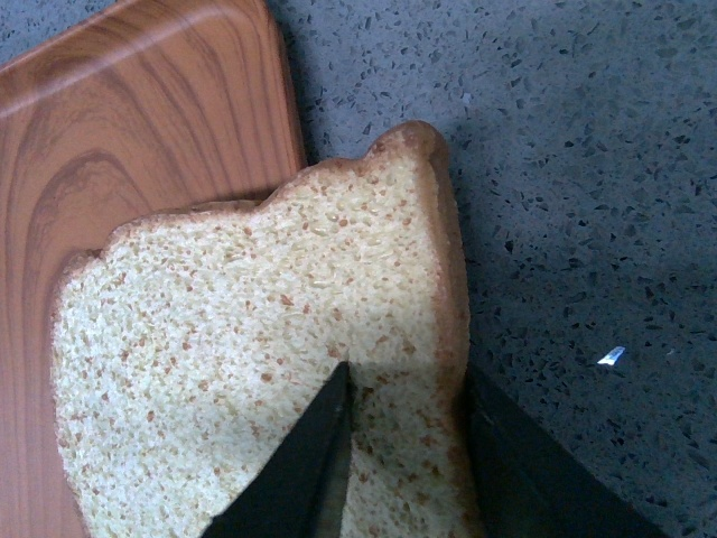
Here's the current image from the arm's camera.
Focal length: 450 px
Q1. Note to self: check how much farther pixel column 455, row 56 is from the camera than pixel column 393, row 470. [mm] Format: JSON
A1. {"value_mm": 28}

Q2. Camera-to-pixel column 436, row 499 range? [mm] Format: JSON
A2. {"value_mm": 86}

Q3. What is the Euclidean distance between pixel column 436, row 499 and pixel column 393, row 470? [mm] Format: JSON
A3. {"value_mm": 10}

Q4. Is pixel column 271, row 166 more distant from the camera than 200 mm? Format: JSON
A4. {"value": false}

